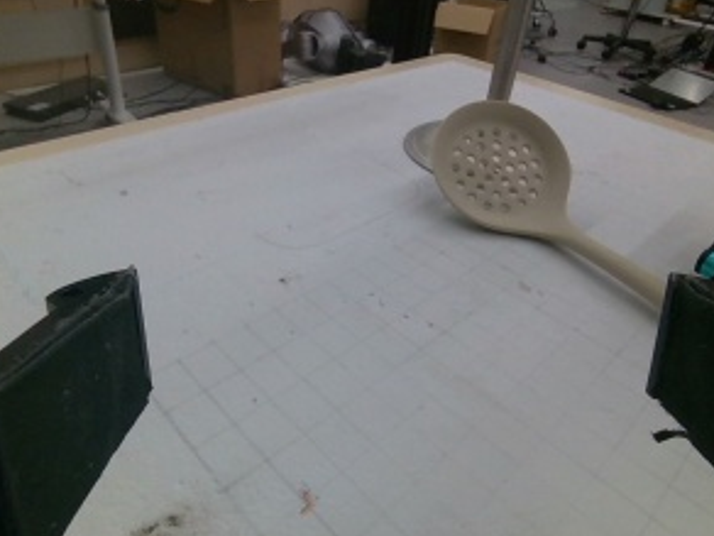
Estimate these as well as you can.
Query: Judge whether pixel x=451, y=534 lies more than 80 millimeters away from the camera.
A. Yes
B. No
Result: A. Yes
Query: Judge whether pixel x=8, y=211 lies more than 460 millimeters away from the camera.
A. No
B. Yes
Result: A. No
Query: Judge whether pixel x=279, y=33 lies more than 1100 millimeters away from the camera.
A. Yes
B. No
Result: A. Yes
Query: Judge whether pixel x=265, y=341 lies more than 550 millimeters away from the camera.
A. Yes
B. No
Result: B. No
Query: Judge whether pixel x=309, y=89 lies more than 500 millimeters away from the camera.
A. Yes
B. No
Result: A. Yes
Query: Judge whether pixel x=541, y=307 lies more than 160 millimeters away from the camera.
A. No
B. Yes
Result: B. Yes
